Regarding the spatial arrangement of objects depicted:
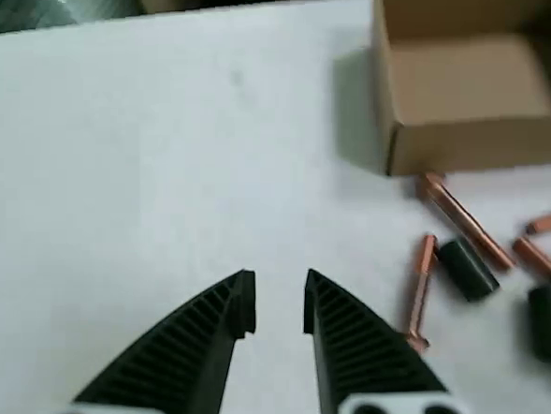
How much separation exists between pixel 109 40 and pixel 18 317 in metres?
0.28

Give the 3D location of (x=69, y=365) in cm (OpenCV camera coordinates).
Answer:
(-11.6, 9.0, 23.9)

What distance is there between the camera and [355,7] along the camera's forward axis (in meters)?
0.40

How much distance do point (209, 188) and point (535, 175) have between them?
21.2 centimetres

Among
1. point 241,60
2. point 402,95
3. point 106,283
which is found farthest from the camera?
point 241,60

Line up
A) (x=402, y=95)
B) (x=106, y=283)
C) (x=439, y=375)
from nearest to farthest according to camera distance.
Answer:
(x=439, y=375)
(x=106, y=283)
(x=402, y=95)

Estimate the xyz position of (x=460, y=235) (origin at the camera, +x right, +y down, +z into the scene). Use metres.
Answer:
(0.104, 0.016, 0.237)

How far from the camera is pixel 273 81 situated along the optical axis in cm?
35.5

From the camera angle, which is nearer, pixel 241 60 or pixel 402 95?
pixel 402 95

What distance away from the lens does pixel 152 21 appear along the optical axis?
0.43 metres

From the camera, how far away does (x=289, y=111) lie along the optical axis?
330 mm

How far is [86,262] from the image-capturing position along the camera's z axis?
276 mm

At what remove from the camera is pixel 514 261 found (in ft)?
0.76

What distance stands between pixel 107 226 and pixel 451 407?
0.860 ft

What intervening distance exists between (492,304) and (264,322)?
123mm

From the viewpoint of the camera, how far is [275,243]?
0.26m

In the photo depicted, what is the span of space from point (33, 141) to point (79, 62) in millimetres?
104

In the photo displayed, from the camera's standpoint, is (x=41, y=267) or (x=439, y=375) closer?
(x=439, y=375)

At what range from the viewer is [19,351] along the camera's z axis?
24.8cm

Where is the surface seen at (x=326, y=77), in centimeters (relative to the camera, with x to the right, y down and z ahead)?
(4.2, -10.6, 34.8)

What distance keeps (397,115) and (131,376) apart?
0.21 m

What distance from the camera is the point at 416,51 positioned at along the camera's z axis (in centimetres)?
34.8
